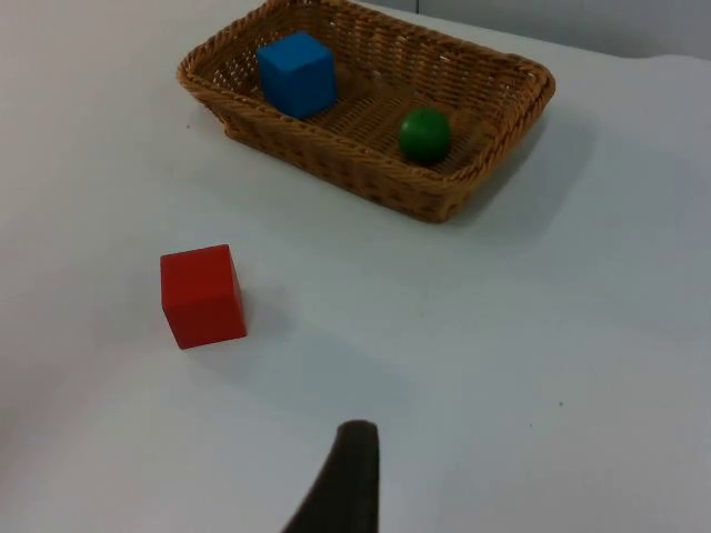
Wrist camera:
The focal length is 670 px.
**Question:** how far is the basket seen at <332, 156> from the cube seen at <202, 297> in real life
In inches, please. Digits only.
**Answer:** 6.4

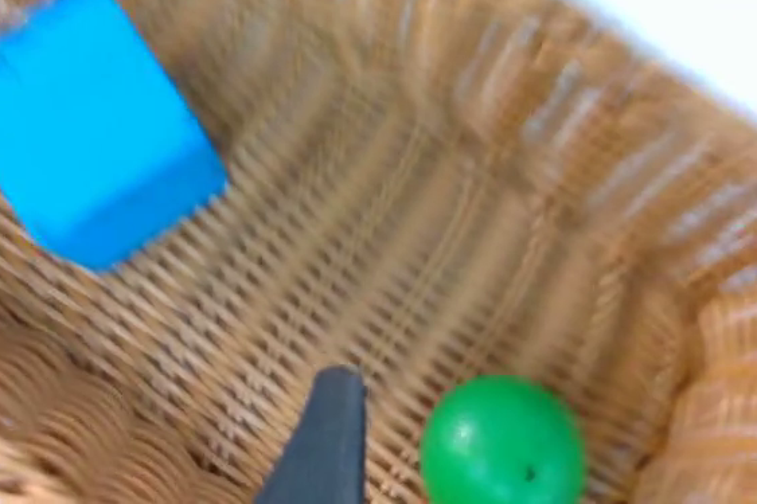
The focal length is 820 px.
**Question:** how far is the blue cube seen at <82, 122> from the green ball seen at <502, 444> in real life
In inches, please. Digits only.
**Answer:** 5.5

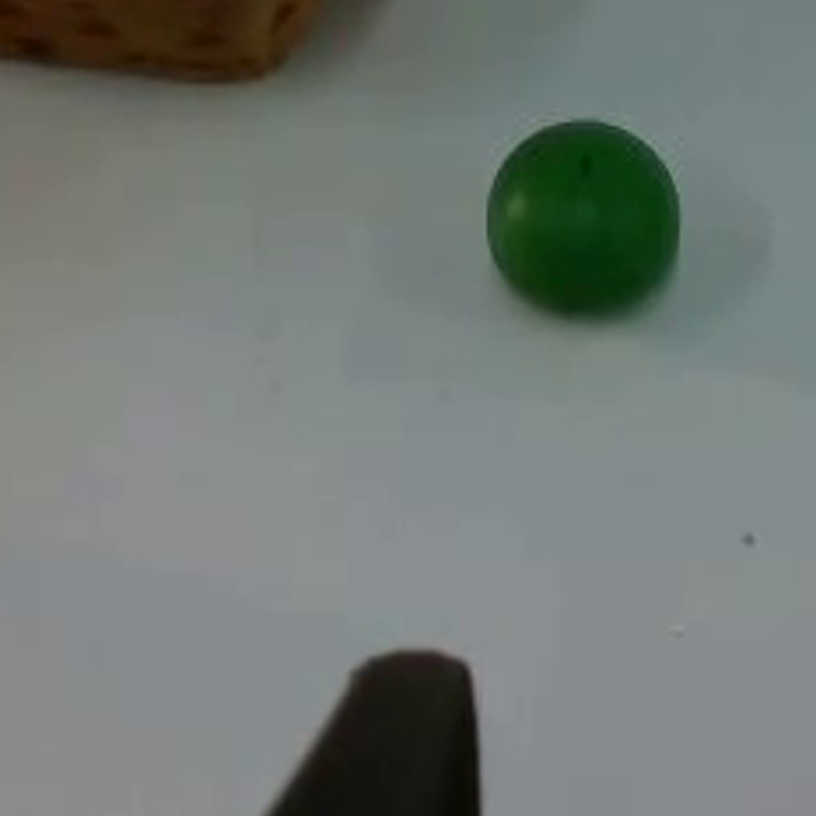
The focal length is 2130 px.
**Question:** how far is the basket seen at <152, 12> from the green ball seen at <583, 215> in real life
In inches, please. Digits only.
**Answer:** 4.8

